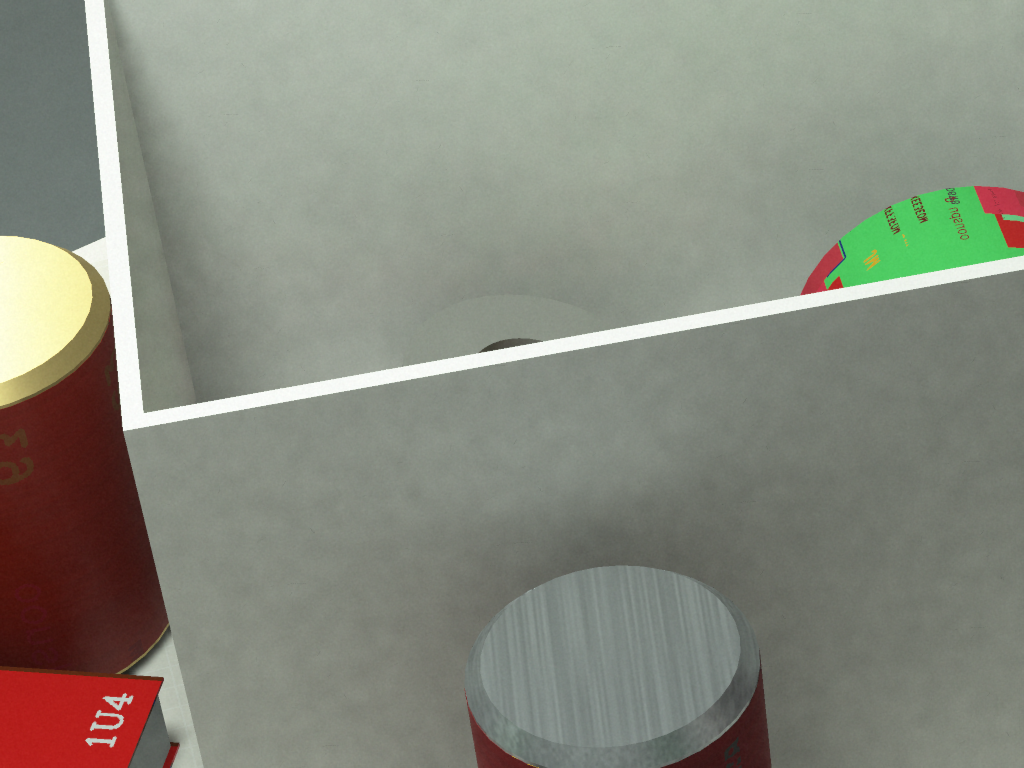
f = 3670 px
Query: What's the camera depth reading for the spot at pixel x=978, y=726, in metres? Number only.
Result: 0.910
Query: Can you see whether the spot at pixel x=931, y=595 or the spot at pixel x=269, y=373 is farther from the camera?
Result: spot at pixel x=269, y=373
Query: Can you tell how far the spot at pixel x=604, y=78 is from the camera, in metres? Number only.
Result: 1.012
